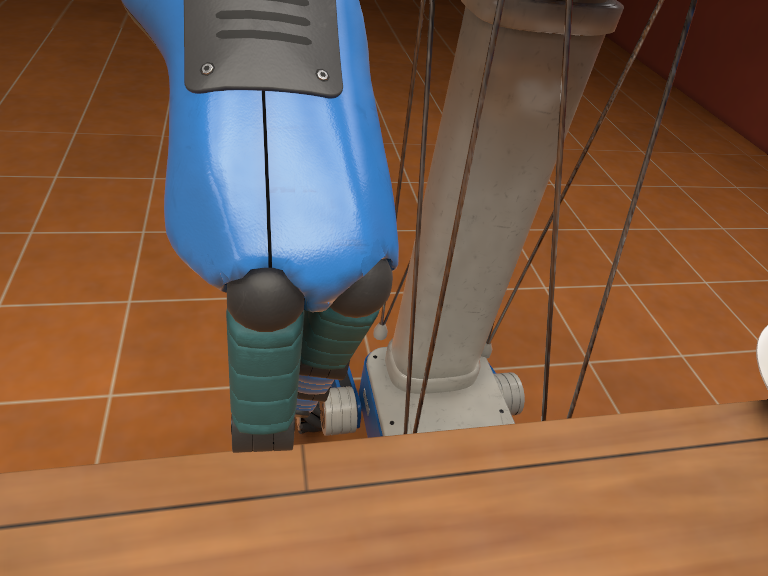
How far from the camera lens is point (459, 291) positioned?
839mm

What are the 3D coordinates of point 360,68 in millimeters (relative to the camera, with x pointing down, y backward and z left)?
(-54, -135, 6)

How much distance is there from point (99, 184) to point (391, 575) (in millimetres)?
1918

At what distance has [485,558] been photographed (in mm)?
373

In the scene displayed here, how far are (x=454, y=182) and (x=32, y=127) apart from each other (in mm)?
2076

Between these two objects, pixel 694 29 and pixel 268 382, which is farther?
pixel 694 29

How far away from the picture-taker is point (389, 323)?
1.595 metres

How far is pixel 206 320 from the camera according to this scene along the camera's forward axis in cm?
150.7

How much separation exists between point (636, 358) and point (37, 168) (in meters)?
2.091

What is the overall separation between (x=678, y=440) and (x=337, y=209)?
46.5 cm

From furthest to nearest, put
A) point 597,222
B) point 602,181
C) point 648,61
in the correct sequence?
1. point 648,61
2. point 602,181
3. point 597,222

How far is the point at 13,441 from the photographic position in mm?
1177

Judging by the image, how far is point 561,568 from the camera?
0.375m

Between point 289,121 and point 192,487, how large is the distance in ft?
1.105

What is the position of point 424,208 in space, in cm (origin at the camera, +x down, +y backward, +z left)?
(-11.6, -79.8, -5.9)

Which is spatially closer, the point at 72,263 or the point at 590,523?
the point at 590,523

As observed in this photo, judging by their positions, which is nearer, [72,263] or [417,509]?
[417,509]

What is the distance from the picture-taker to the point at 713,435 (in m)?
0.479

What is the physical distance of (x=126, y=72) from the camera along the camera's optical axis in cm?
258.4

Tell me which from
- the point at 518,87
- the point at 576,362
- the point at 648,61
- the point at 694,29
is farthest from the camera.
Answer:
the point at 648,61

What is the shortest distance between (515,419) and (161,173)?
1.506m

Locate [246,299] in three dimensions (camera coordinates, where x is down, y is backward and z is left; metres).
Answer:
(0.002, -0.112, 0.028)

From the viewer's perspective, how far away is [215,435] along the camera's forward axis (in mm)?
1253
